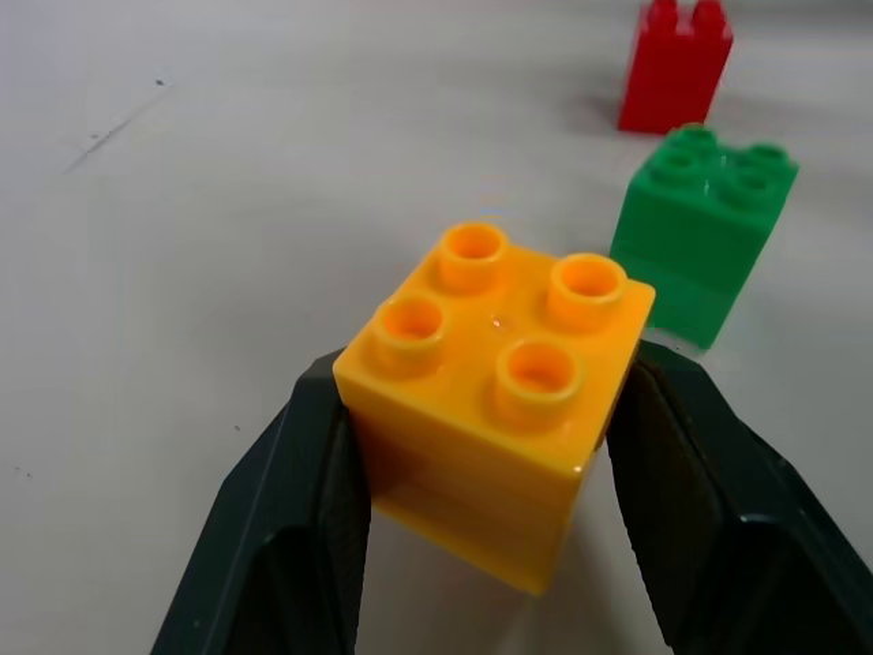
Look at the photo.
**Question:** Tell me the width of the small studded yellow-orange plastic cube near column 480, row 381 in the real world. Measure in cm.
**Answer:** approx. 3.5 cm

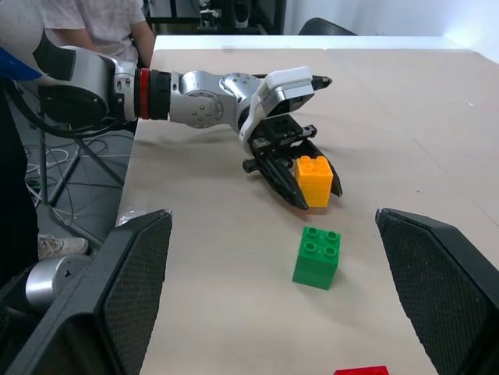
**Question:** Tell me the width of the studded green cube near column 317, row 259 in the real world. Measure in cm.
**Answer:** approx. 2.9 cm

